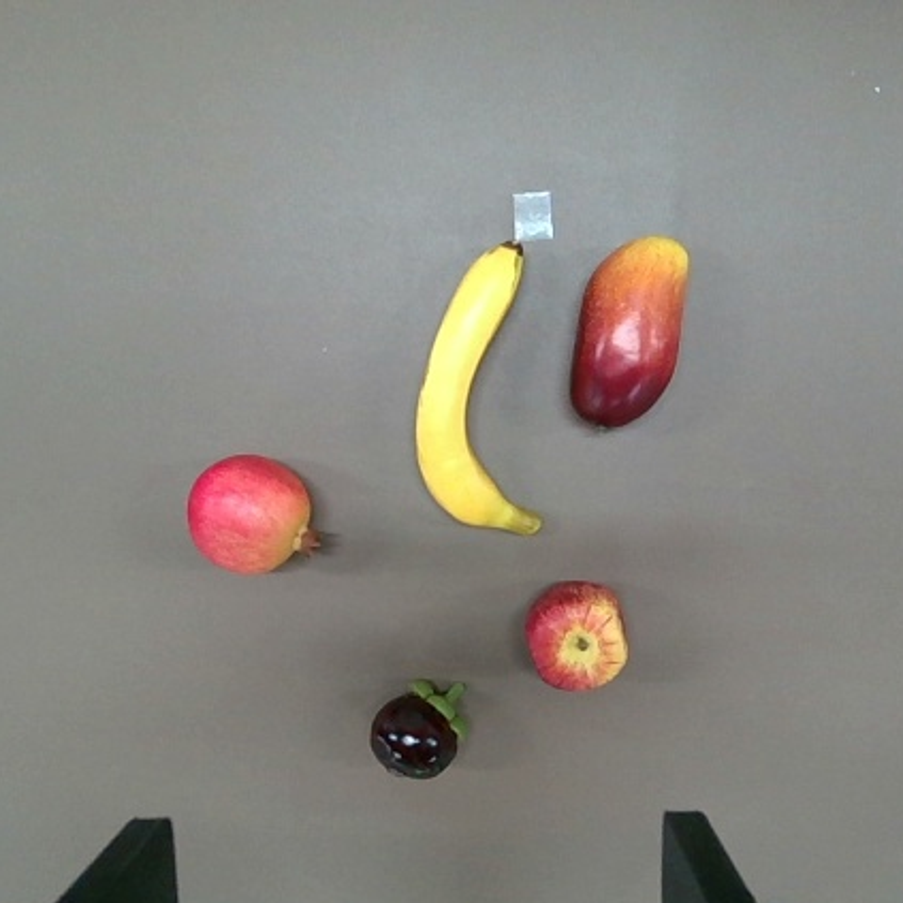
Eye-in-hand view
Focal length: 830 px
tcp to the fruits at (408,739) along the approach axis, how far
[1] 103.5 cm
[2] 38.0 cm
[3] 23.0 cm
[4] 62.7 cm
[2] 38.0 cm
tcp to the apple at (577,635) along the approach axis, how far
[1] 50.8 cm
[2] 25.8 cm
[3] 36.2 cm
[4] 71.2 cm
[3] 36.2 cm
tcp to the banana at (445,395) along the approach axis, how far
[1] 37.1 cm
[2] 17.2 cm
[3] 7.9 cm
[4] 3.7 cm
[1] 37.1 cm
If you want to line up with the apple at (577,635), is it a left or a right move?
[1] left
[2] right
[2] right
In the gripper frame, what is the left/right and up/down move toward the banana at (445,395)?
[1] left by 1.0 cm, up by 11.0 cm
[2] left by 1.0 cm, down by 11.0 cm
[1] left by 1.0 cm, up by 11.0 cm
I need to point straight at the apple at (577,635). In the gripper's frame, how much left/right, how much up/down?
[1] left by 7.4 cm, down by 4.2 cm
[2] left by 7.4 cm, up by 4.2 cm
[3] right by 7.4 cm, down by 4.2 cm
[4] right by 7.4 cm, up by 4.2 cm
[3] right by 7.4 cm, down by 4.2 cm
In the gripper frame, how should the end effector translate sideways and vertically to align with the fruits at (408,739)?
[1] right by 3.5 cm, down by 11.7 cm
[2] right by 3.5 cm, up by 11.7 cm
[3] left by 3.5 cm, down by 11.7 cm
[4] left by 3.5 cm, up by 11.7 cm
[3] left by 3.5 cm, down by 11.7 cm
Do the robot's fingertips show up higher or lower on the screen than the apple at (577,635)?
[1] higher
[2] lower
[2] lower
